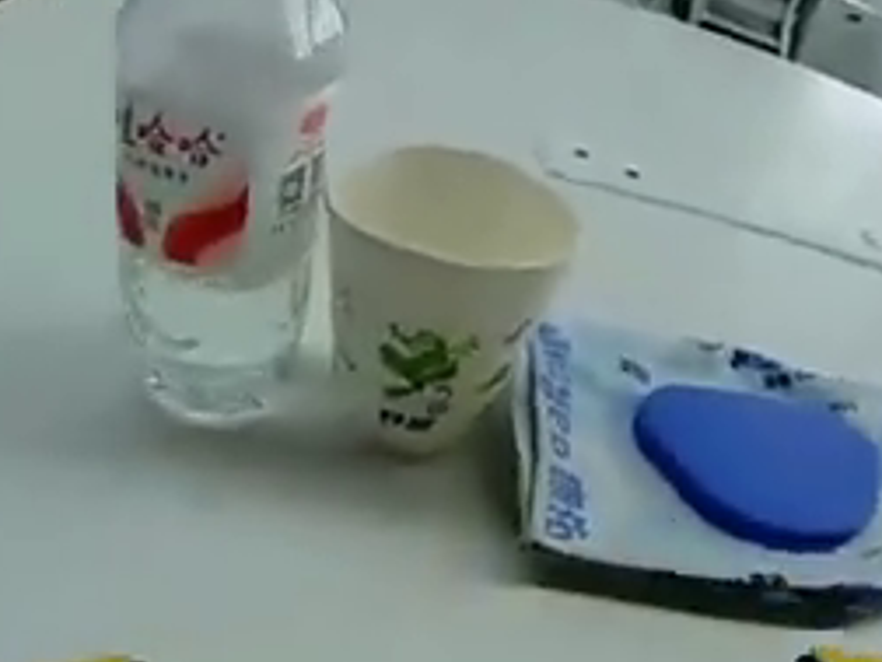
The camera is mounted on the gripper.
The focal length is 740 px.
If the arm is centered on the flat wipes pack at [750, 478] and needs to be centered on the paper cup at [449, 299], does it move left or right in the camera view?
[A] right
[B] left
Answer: B
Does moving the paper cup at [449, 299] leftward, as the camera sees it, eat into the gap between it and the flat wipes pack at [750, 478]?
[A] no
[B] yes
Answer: A
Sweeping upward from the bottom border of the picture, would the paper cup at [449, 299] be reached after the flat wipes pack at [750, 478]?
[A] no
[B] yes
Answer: B
